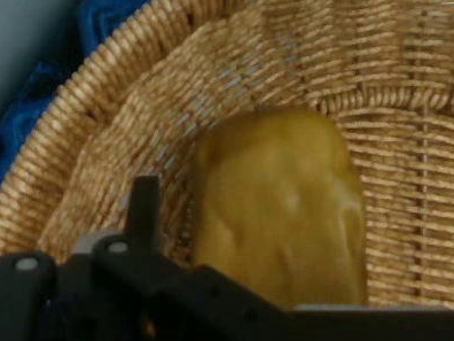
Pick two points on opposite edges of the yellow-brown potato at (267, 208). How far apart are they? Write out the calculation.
Real size ≈ 5.0 cm
Edges: (195, 208), (365, 208)
Size in the image = 365 − 195 = 170 px
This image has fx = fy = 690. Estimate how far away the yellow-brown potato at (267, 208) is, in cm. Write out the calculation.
Depth = focal length × real size ÷ size in the image = 690 × 5.0 ÷ 170 = 20.3 cm
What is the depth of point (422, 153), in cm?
24.9
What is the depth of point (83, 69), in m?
0.196
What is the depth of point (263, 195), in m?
0.202
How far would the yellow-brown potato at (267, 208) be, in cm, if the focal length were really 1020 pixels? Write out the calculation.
Depth = focal length × real size ÷ size in the image = 1020 × 5.0 ÷ 170 = 30.0 cm
